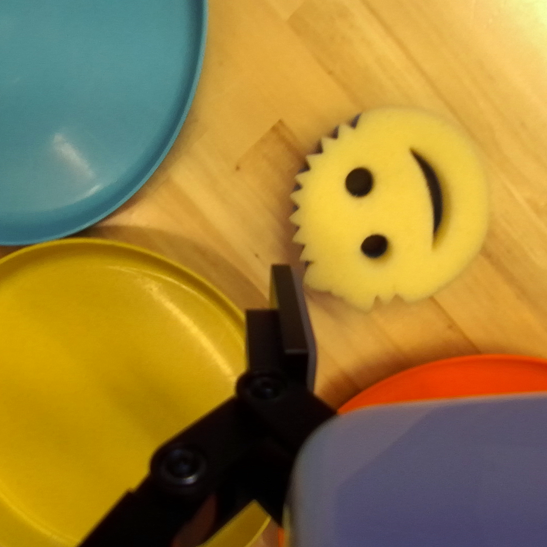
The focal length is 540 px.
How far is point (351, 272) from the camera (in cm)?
28.7
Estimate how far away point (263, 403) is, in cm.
9.8
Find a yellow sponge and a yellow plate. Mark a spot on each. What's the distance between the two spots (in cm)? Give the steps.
Yellow sponge: at (388, 217), depth ≈ 27.8 cm
Yellow plate: at (88, 352), depth ≈ 36.4 cm
Gap across the image ≈ 19.5 cm
Depth gap = 36.4 - 27.8 = 8.6 cm
Total distance = √(gap across the image² + depth gap²) = √(19.5² + 8.6²) = 21.3 cm
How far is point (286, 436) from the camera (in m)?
0.093
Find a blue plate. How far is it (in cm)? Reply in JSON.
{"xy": [0, 103], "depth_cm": 33.1}
